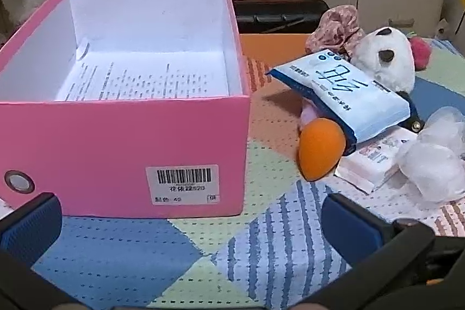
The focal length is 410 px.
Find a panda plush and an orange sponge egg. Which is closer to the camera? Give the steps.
Panda plush: pixel (386, 57), depth ≈ 38.0 cm
Orange sponge egg: pixel (318, 147), depth ≈ 31.8 cm
Comparison: 31.8 < 38.0
Closer: orange sponge egg
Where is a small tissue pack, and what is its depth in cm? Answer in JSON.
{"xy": [372, 161], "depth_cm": 31.1}
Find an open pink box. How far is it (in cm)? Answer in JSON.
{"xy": [106, 147], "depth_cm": 26.5}
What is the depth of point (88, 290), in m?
0.27
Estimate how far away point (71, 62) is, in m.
0.51
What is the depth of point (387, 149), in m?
0.32
